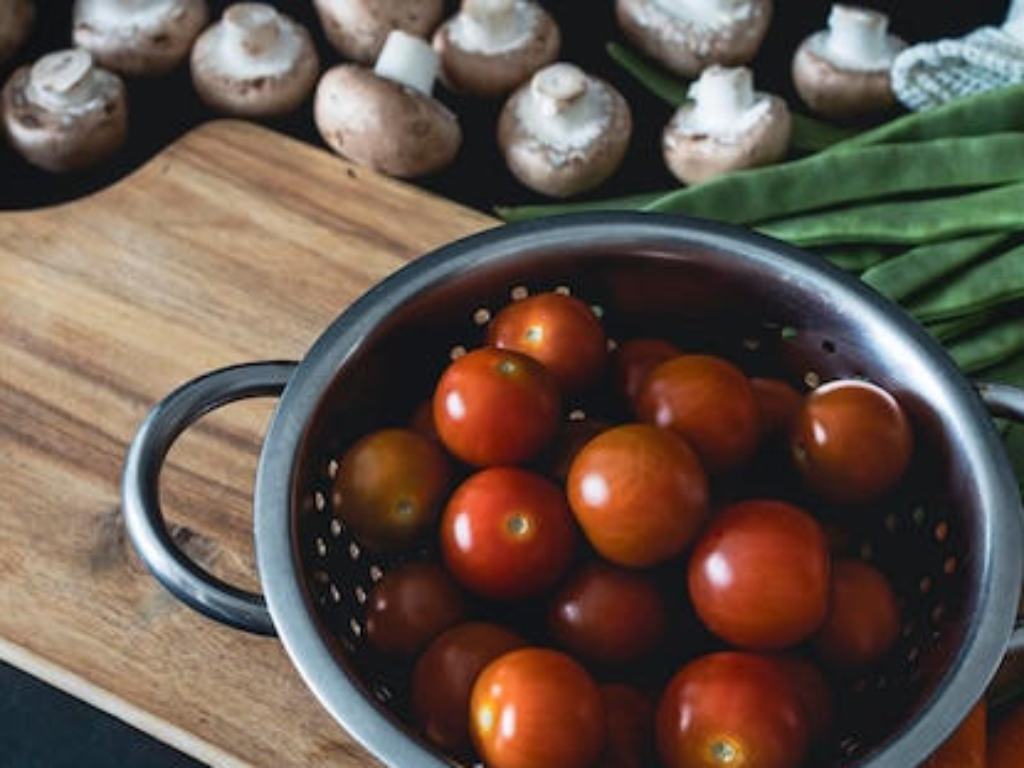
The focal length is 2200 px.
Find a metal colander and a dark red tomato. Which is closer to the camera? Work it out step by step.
Metal colander: pixel (689, 309), depth: about 56.9 cm
Dark red tomato: pixel (731, 724), depth: about 50.6 cm
Depths: 50.6 < 56.9
Closer: dark red tomato
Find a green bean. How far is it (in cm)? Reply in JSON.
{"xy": [882, 176], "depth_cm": 64.5}
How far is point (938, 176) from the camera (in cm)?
64.5
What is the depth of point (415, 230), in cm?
66.0
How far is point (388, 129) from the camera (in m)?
0.667
